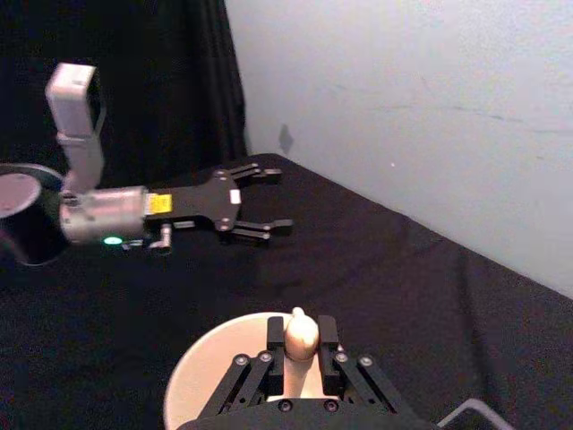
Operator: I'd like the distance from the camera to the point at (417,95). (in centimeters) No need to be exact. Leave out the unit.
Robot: 47
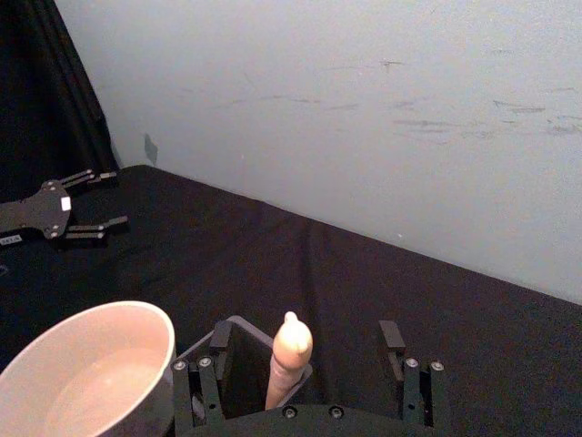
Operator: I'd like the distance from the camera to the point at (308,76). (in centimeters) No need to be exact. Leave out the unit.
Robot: 44
